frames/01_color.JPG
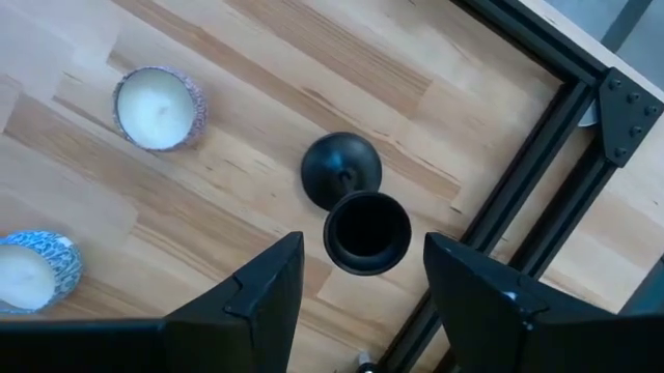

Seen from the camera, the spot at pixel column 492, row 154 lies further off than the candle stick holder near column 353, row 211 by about 0.170 meters.
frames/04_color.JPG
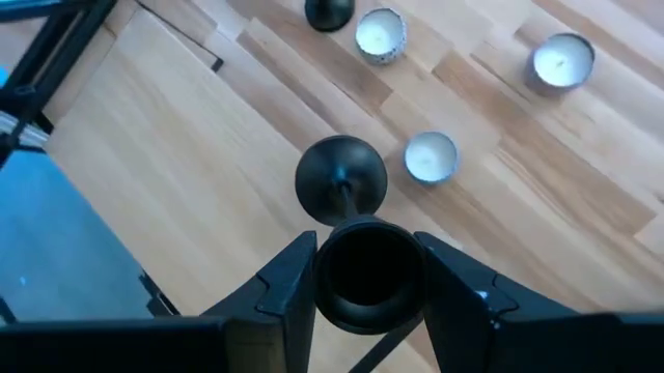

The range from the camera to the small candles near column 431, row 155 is 0.392 meters.
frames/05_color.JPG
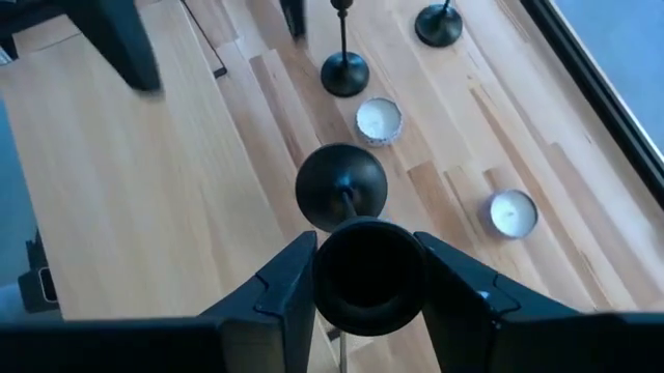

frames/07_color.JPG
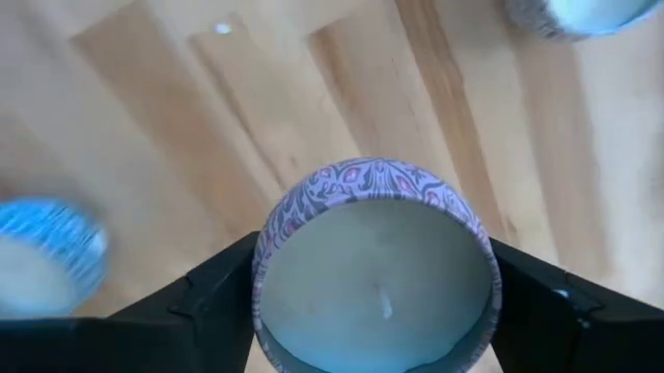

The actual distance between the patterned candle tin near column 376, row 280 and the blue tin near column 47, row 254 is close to 0.159 meters.
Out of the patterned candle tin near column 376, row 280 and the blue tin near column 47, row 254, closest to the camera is the patterned candle tin.
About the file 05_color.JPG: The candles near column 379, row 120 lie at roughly 0.442 meters from the camera.
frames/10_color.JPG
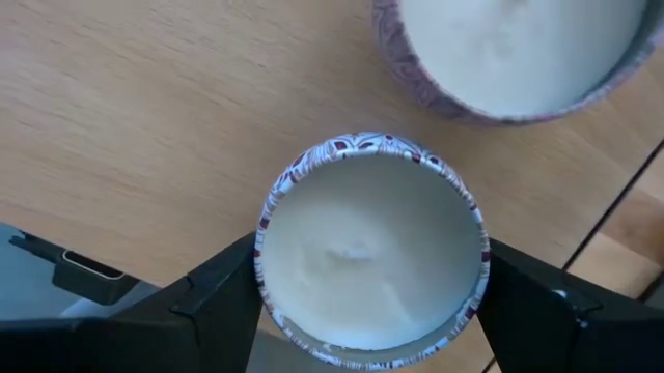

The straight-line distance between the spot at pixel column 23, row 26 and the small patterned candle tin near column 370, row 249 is 0.124 meters.
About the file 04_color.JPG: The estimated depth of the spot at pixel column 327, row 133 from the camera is 0.453 meters.
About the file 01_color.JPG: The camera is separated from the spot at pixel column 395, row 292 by 0.320 meters.
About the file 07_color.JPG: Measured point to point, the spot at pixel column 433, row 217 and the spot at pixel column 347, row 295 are 0.031 meters apart.
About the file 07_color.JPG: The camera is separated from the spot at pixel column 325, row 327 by 0.090 meters.
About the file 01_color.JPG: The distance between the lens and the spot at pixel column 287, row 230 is 0.299 meters.
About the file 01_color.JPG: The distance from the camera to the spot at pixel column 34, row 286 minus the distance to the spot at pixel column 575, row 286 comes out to -0.072 meters.
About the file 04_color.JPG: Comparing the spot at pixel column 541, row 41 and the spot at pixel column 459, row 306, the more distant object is the spot at pixel column 541, row 41.
